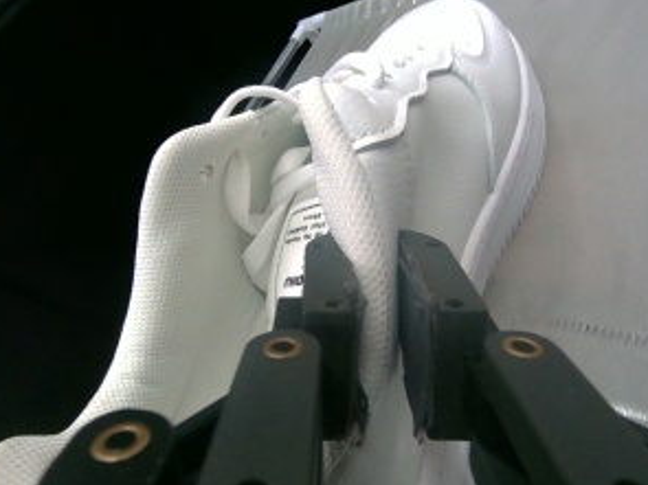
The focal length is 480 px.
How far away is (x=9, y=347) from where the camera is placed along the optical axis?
109.6 centimetres

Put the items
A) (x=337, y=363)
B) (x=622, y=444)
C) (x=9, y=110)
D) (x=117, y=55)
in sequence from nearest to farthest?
(x=622, y=444) → (x=337, y=363) → (x=9, y=110) → (x=117, y=55)

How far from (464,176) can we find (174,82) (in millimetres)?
1190

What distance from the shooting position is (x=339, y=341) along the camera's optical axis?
8.0 cm

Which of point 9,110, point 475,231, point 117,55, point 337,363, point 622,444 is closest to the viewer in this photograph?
point 622,444

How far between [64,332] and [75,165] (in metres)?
0.41

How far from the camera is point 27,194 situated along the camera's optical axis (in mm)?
1073

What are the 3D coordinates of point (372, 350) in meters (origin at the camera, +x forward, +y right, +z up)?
(0.095, 0.010, -0.022)

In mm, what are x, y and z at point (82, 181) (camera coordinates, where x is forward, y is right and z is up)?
(1136, -571, 146)

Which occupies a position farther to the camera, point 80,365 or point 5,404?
point 80,365

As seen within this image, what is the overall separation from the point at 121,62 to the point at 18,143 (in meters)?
0.29

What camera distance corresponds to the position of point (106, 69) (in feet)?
3.62

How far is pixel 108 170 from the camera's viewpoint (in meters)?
1.17

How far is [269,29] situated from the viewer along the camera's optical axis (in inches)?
51.22

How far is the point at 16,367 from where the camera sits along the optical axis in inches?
43.58

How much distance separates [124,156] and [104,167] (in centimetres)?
5.4

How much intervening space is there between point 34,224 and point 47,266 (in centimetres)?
10.3

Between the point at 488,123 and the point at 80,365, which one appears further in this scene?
the point at 80,365

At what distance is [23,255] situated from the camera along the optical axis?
1.09m

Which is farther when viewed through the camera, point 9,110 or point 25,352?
point 25,352

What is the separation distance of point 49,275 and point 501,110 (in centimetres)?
120.2

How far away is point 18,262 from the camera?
109.0 centimetres

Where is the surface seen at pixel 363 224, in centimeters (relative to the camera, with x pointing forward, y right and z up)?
(10.1, 0.8, 0.4)
